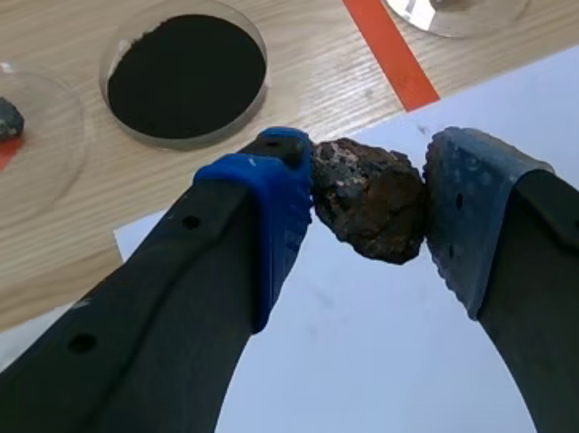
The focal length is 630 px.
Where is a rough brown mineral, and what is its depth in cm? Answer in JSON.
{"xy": [368, 189], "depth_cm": 14.8}
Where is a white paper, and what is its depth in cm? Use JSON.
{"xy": [376, 417], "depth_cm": 26.4}
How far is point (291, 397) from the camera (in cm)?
26.7
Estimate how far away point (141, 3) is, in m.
0.356
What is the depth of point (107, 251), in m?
0.295
